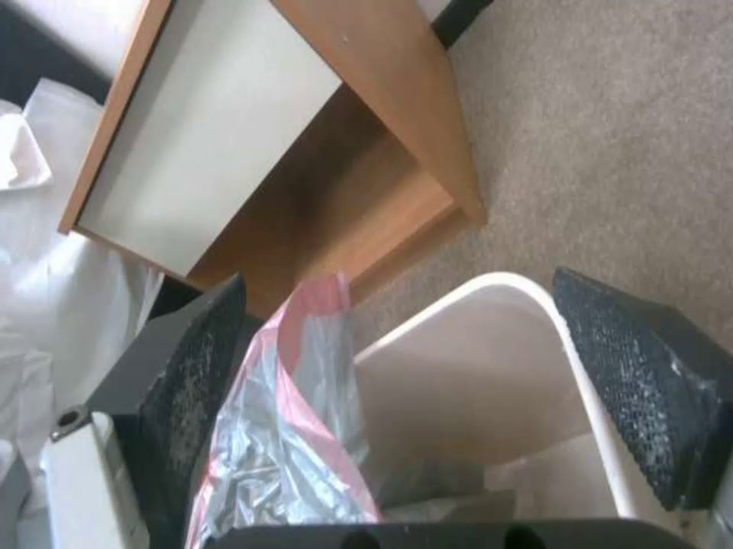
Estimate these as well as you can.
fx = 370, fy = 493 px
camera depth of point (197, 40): 346 mm.
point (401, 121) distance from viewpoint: 433 mm.
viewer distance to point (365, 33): 438 mm.
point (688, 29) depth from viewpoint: 426 mm.
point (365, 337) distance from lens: 681 mm.
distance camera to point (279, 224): 792 mm.
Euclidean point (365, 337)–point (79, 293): 447 mm.
